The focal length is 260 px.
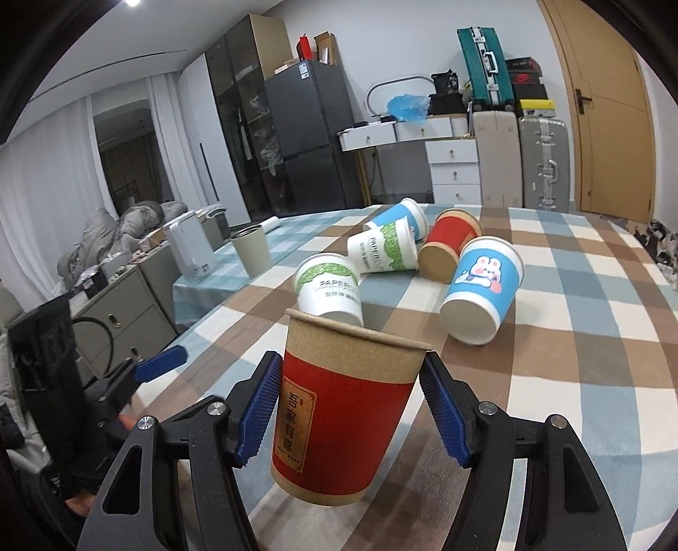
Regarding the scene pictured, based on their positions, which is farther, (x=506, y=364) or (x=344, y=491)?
(x=506, y=364)

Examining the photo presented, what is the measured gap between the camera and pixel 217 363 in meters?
0.279

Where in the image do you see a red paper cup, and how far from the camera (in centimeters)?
[339,419], 9.0 centimeters

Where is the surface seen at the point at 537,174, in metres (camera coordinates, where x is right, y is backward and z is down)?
(1.319, -1.335, -0.824)

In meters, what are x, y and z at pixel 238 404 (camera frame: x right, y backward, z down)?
(-0.036, -0.073, 0.037)

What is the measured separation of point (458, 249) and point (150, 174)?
190.76 inches

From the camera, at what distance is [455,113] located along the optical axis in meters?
1.458

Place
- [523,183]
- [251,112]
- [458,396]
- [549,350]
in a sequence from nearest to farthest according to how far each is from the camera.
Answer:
[458,396] → [549,350] → [523,183] → [251,112]

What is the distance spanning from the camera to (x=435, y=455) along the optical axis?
0.149m

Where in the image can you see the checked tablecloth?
(571, 339)

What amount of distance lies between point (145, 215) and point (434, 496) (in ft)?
7.071

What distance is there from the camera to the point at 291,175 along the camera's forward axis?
2.270m

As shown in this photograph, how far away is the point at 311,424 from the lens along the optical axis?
3.62 inches

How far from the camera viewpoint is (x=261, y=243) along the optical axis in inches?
25.47

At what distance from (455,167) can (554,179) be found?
770 millimetres

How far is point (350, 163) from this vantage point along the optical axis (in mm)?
2133

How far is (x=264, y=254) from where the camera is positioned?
663mm

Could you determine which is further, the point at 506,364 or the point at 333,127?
the point at 333,127

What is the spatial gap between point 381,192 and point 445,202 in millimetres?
741
